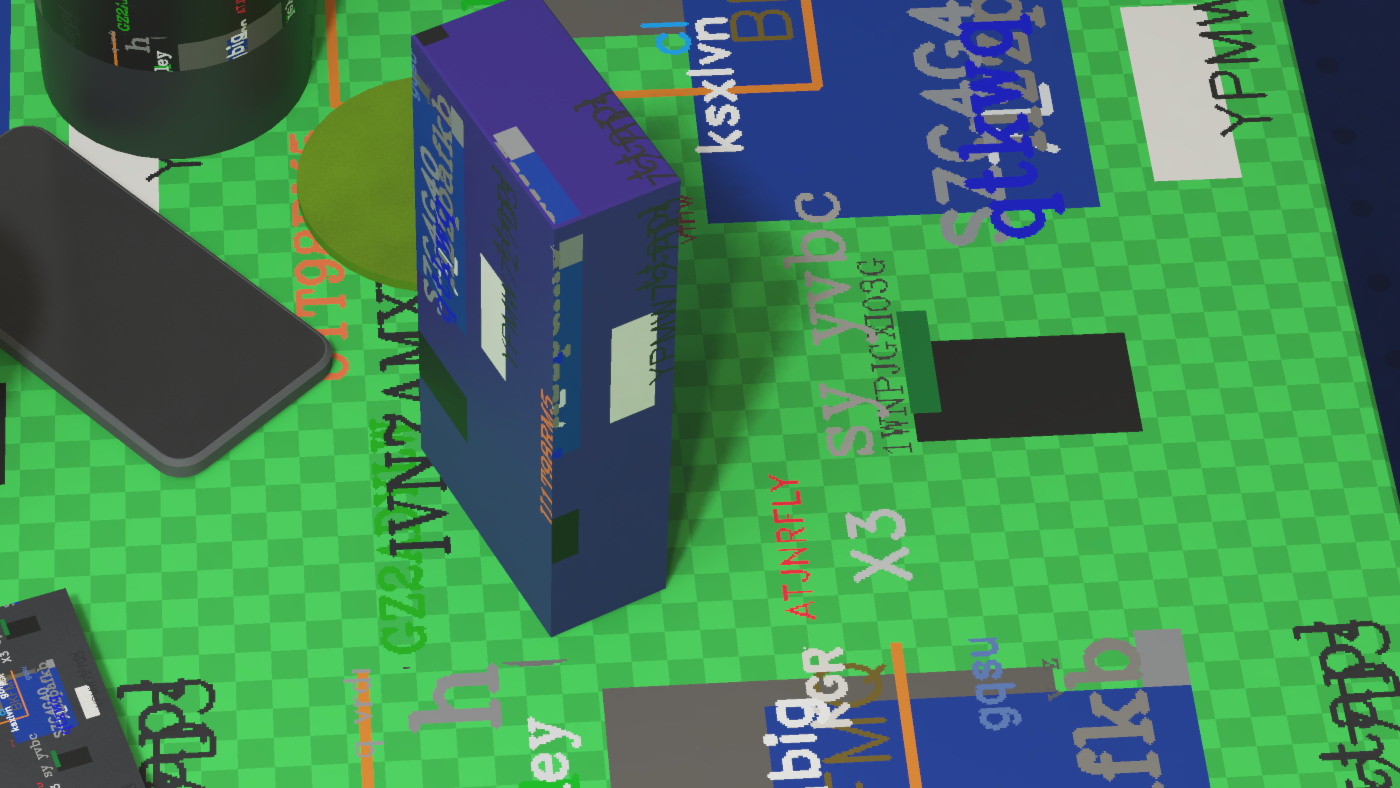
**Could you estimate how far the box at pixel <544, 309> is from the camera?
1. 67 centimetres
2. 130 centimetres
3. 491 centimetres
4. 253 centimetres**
2

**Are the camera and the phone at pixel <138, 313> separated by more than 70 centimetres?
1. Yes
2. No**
1

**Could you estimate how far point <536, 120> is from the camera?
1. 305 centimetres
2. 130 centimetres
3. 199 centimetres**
2

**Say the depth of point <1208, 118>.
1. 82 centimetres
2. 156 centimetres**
2

